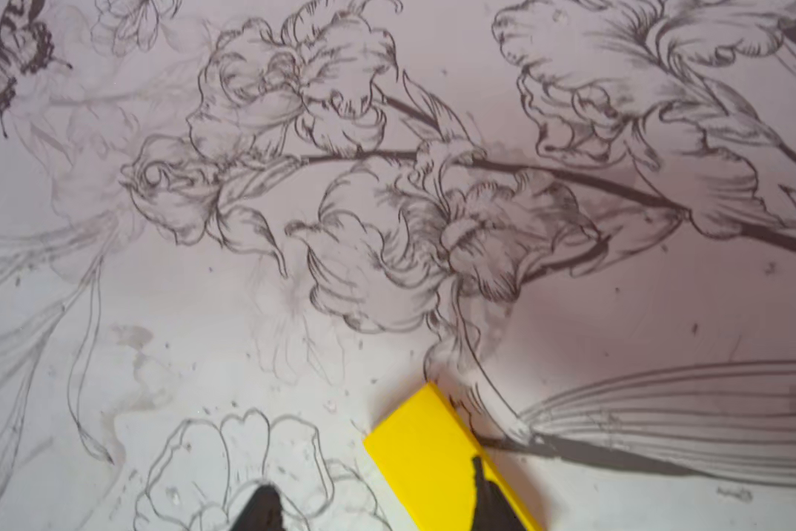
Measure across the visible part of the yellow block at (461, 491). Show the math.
Actual size ~ 3.0 cm
Opposite edges: (416, 523), (494, 468)
Size in the image = sqrt((494 - 416)**2 + (523 - 468)**2) = 95 px
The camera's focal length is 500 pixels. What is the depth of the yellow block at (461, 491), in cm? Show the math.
Depth = focal length * actual size / size in the image = 500 * 3.0 / 95 = 15.8 cm
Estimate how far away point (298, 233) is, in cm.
20.5
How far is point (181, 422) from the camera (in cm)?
20.0
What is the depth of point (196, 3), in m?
0.237
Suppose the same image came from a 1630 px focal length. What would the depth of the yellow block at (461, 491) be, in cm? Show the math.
Depth = focal length * actual size / size in the image = 1630 * 3.0 / 95 = 51.5 cm
